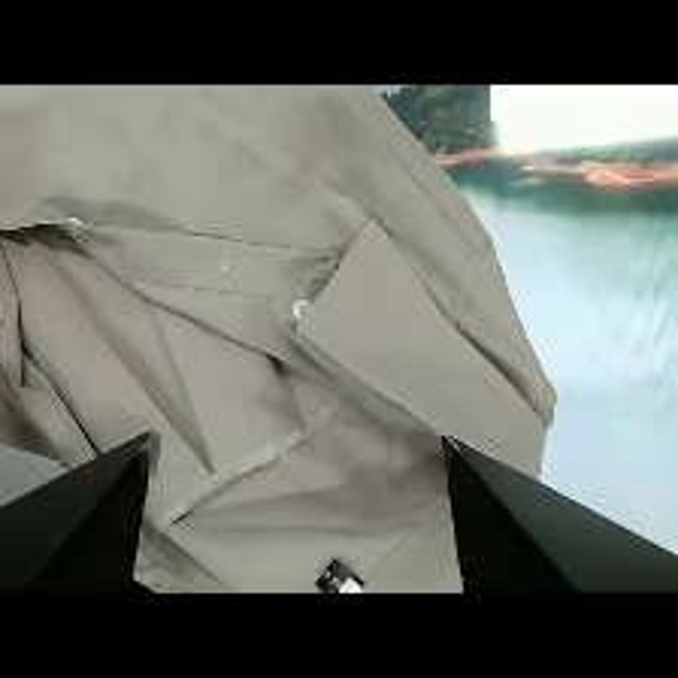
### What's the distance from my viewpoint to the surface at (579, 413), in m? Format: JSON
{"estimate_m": 0.324}

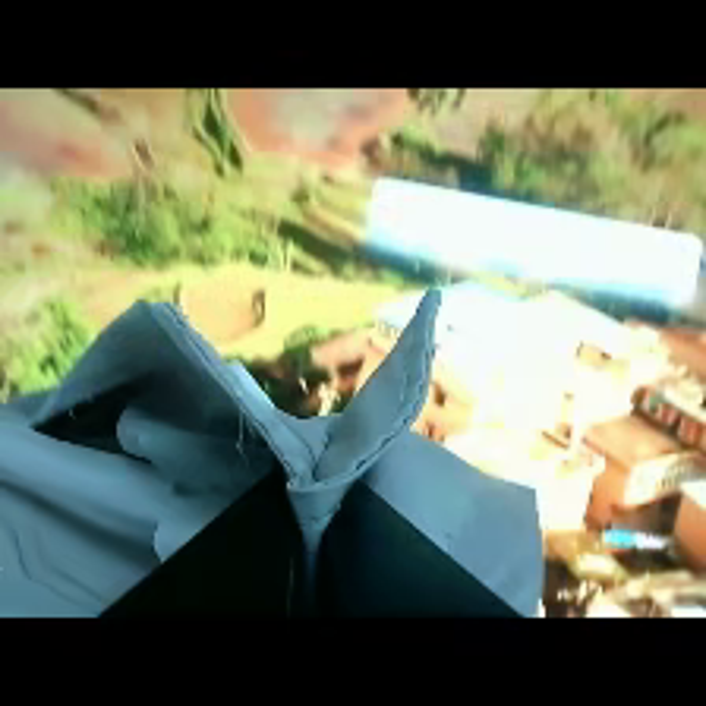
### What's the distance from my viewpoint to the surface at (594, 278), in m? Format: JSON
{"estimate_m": 0.522}

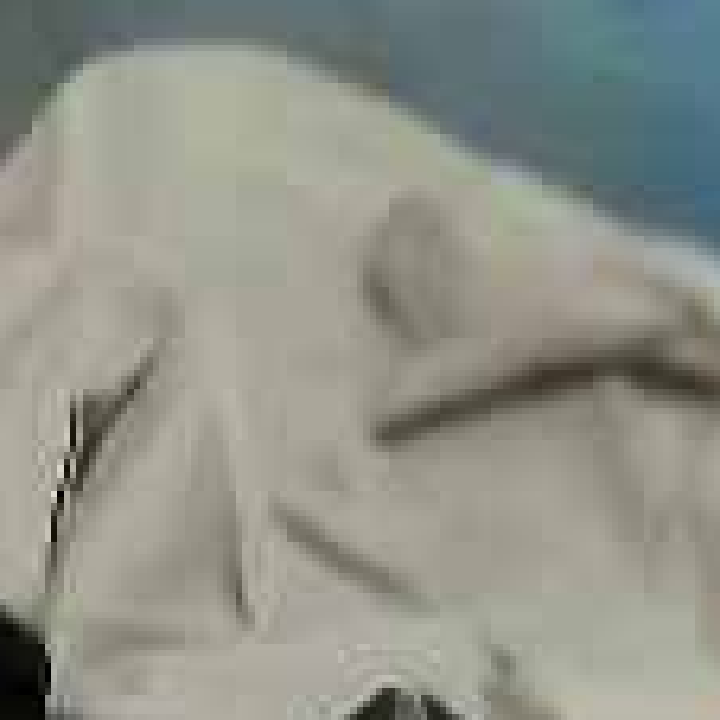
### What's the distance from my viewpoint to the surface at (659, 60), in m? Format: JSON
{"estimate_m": 0.587}

